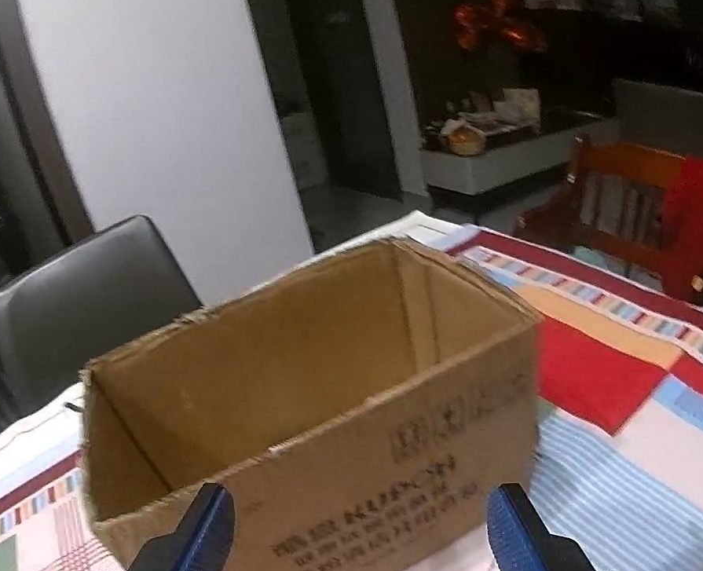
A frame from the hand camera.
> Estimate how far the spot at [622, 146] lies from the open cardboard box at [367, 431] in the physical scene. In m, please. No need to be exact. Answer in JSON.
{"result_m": 0.8}
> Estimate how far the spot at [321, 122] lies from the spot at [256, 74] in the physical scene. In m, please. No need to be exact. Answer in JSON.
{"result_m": 2.2}
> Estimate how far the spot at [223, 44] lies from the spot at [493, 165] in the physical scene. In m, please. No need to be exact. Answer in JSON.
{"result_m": 1.5}
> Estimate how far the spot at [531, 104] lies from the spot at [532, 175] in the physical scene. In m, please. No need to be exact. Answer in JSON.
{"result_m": 0.4}
